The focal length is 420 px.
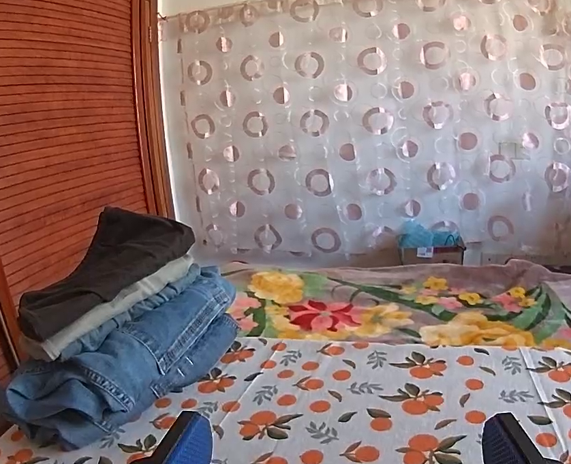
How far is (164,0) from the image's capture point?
2.285m

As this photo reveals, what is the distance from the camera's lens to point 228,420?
16.07 inches

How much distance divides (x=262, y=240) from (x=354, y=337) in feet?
4.523

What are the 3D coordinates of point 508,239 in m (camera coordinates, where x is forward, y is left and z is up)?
(1.965, -1.143, -0.007)

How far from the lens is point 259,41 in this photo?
7.062 feet

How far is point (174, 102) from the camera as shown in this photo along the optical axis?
236.9 centimetres

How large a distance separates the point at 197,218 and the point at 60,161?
4.763 ft

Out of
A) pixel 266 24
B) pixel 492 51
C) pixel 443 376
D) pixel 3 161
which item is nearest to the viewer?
pixel 443 376

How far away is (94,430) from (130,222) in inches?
9.71

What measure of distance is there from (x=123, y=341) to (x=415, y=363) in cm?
33.1

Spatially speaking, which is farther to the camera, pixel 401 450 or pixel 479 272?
pixel 479 272

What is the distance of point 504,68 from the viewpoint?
1803mm

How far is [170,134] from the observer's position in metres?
2.415

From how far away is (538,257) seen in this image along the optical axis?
1.919 m

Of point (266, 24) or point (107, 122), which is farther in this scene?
point (266, 24)

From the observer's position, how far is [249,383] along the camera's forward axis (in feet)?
1.544

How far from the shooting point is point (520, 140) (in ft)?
6.069

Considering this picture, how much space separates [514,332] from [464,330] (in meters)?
0.141

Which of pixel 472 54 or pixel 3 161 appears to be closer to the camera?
pixel 3 161

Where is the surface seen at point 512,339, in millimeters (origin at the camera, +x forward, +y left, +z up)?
(931, -574, -260)

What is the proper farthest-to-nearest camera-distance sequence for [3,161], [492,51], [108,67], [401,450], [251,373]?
1. [492,51]
2. [108,67]
3. [3,161]
4. [251,373]
5. [401,450]

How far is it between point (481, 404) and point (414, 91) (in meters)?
1.897

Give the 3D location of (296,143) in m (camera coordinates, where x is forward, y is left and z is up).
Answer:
(2.214, -0.051, 0.472)
